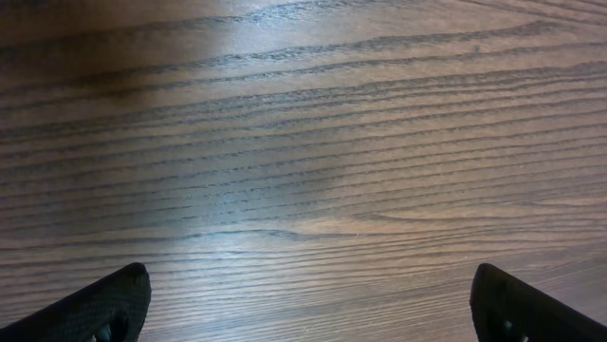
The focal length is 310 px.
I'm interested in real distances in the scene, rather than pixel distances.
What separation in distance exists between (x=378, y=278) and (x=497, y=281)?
0.151m

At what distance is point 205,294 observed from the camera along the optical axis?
18.3cm

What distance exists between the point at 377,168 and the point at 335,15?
8.5 cm

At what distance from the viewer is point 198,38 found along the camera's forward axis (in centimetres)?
12.5

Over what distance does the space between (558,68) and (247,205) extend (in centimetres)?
20.3

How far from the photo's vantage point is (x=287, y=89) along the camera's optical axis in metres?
0.144

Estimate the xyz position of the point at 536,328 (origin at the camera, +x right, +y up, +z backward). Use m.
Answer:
(0.050, -0.033, -0.065)

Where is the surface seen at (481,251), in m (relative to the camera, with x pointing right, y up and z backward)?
(0.142, -0.063, -0.244)

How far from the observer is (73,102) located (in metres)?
0.122

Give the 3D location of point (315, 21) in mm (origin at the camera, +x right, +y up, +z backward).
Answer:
(5, 66, -135)

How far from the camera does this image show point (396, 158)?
180 mm

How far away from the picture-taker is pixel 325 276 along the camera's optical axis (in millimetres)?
206

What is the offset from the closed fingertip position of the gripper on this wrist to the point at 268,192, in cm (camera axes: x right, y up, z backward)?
(-1.8, 2.3, -7.0)

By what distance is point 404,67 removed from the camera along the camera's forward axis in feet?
0.514

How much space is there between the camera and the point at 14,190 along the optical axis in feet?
0.425

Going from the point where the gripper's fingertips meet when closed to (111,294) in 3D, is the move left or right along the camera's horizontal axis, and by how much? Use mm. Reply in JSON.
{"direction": "left", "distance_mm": 48}

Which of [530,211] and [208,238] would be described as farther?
[530,211]

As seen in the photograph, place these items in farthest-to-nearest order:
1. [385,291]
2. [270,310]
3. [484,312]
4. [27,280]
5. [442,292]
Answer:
[442,292] > [385,291] > [270,310] > [27,280] > [484,312]

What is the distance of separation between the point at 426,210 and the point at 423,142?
0.168ft

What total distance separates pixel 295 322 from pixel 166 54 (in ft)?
0.611

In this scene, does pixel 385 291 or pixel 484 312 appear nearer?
pixel 484 312

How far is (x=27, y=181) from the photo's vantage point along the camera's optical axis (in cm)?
12.9

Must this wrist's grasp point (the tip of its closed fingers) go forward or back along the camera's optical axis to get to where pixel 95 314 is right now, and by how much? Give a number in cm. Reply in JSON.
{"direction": "back", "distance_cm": 2.3}

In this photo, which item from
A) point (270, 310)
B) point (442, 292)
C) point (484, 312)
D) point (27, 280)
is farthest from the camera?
point (442, 292)

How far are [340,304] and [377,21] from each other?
0.184 m

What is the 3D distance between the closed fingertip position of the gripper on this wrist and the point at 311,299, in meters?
0.128

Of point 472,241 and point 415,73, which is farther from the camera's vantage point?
point 472,241
